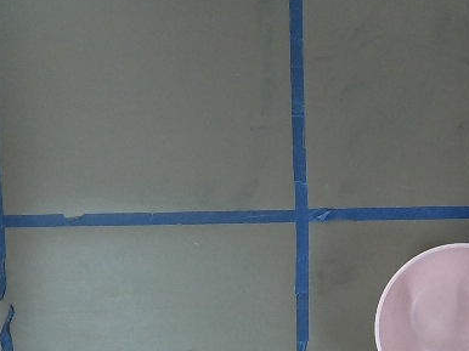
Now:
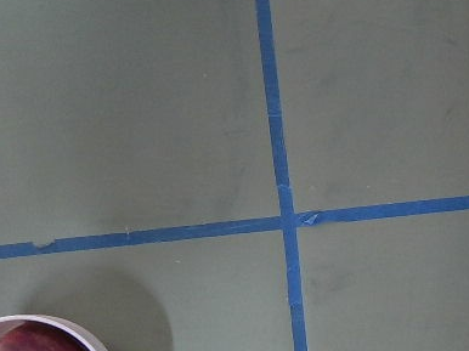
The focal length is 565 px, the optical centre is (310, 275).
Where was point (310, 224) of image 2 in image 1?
[322, 219]
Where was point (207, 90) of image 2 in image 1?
[237, 87]
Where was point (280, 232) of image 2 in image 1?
[293, 225]
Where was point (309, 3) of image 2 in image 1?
[339, 15]
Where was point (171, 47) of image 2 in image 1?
[208, 46]
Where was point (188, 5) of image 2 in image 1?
[227, 8]
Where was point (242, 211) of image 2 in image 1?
[259, 203]
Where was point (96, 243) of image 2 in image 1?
[122, 220]
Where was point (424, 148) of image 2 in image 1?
[434, 158]
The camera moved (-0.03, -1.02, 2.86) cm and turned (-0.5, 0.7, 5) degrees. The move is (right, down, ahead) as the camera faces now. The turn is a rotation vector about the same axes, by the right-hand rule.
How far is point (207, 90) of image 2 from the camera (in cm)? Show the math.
In image 1: (237, 87)
Lens distortion: small
With the camera's turn undone = (237, 87) rotated by (0.5, -0.7, -5) degrees = (213, 89)
Shift in x = 213 − 207 = 6 px, too small to triangulate
Depth ≈ 39.7 cm
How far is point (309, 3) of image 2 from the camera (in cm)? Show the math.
In image 1: (339, 15)
Lens distortion: small
With the camera's turn undone = (339, 15) rotated by (0.5, -0.7, -5) degrees = (309, 8)
Shift in y = 8 − 3 = 5 px, too small to triangulate
Depth ≈ 38.8 cm
